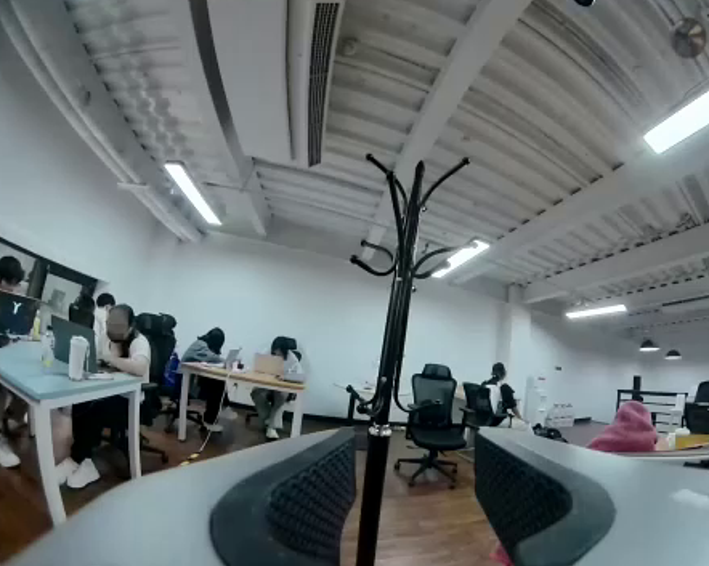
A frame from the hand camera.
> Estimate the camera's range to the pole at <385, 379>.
around 0.510m
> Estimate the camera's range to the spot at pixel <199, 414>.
around 2.320m
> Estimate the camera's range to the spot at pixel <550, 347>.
around 3.836m
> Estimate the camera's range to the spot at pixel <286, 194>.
around 3.187m
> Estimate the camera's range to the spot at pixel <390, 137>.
around 1.948m
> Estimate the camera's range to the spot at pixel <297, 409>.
around 2.071m
